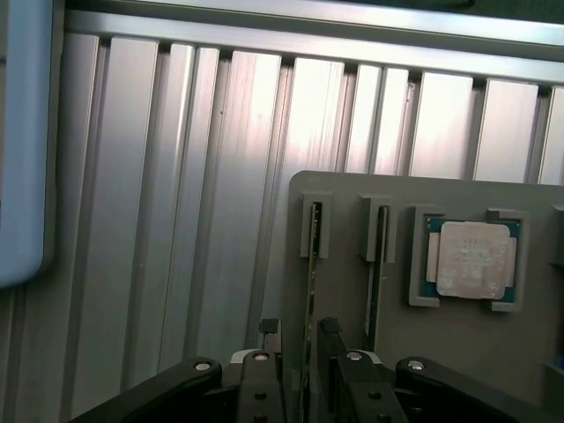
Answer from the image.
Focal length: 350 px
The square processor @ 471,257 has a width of 0.049 meters.
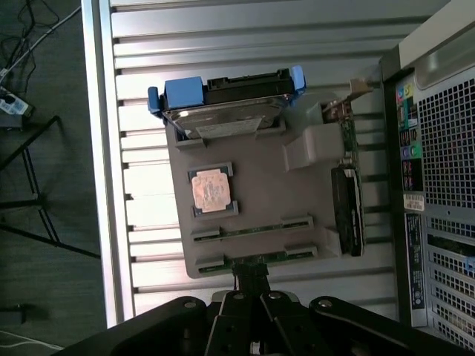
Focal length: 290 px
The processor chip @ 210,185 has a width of 0.042 meters.
